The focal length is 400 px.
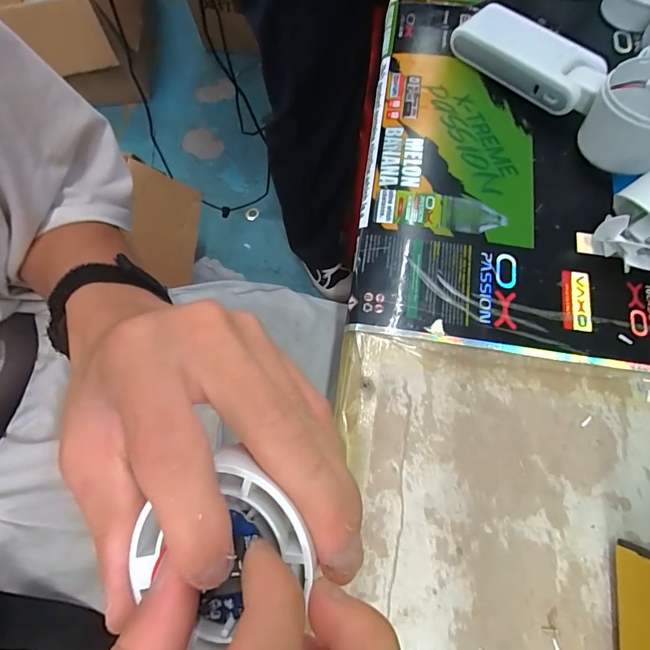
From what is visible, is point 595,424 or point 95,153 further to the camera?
point 95,153

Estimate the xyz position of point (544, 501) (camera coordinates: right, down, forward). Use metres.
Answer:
(0.116, 0.092, 0.216)

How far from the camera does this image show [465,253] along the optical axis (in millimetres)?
250

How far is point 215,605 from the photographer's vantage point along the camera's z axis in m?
0.12

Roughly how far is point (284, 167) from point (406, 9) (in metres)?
0.47

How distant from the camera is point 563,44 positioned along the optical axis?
0.26 metres

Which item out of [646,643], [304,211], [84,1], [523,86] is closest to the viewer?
[646,643]

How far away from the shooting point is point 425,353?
0.777ft

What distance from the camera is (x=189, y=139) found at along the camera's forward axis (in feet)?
3.90

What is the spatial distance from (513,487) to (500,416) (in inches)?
1.42

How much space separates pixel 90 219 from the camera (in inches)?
10.67

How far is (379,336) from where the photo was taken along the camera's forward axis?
0.24 metres

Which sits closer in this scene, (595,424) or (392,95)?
(595,424)

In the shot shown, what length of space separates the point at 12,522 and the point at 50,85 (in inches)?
10.92

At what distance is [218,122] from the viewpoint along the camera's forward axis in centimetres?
120.3

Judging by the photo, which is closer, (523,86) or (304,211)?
(523,86)

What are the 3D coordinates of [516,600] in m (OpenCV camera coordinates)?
(0.094, 0.133, 0.205)

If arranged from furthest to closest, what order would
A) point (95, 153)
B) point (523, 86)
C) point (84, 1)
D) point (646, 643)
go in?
1. point (84, 1)
2. point (95, 153)
3. point (523, 86)
4. point (646, 643)

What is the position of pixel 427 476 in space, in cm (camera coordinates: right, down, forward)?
(5.6, 8.1, 22.2)

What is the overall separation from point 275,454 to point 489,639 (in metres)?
0.17

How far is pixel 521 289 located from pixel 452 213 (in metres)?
0.07

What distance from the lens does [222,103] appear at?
1216 millimetres

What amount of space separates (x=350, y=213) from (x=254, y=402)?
29.92 inches
